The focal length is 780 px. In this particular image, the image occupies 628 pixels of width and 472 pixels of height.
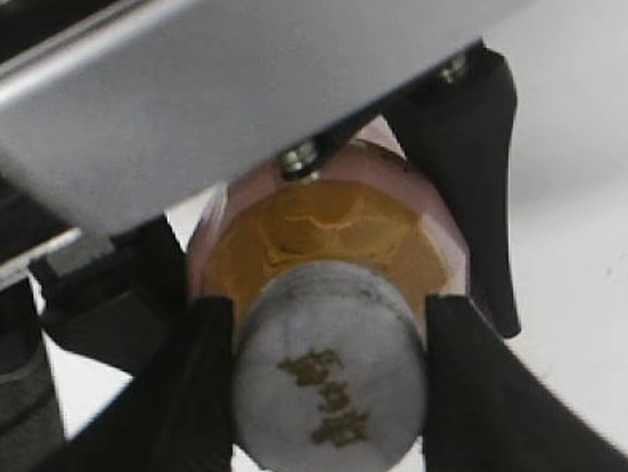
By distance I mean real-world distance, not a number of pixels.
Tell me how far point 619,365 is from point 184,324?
11.57 inches

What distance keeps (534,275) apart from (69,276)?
22.5 centimetres

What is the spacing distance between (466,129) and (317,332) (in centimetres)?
7.3

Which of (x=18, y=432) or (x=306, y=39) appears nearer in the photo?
(x=306, y=39)

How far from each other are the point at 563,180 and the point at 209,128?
0.274 m

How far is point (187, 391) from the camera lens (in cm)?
9.1

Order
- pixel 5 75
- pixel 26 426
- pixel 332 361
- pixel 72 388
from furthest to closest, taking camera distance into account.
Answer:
pixel 26 426 > pixel 72 388 > pixel 332 361 > pixel 5 75

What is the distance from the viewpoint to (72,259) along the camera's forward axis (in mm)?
176

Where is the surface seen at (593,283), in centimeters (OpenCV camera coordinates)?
(12.4, 2.1, 34.4)

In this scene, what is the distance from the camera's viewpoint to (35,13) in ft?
0.257

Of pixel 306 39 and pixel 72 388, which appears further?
pixel 72 388

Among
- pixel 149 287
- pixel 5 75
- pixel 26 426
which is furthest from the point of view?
pixel 26 426

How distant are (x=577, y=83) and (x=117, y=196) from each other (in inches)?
10.90

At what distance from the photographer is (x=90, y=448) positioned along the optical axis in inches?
3.16

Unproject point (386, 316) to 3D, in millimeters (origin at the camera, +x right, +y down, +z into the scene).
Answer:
(11, 12, 114)

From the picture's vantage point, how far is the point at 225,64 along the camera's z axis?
0.268ft

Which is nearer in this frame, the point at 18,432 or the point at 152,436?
the point at 152,436

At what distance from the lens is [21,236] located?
0.554ft

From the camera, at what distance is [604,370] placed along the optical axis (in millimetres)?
354

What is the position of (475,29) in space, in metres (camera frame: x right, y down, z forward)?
(0.019, -0.024, 0.090)

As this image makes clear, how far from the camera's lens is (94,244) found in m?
0.175

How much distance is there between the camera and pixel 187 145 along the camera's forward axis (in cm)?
8.6

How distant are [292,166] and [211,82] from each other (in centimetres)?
7.0
